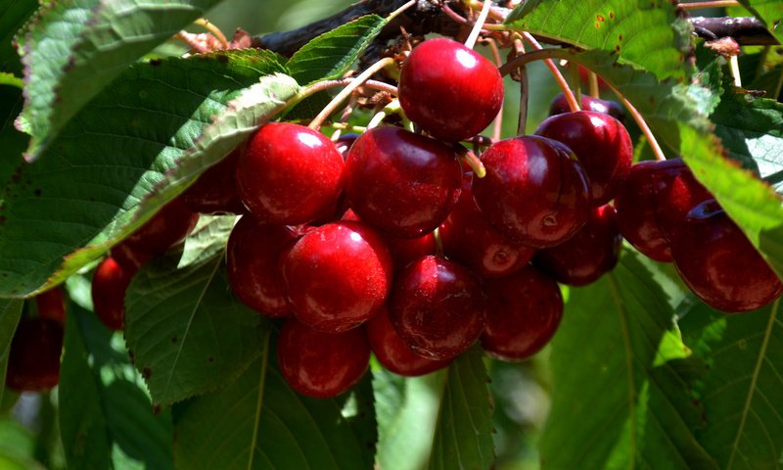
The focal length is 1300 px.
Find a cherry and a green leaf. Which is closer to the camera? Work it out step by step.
Cherry: pixel (532, 191), depth ≈ 26.7 cm
Green leaf: pixel (190, 318), depth ≈ 30.7 cm
Compare the depths: 26.7 < 30.7
Closer to the camera: cherry
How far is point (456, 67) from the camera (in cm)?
26.2
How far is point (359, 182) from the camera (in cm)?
26.6
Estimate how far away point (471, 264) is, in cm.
28.5
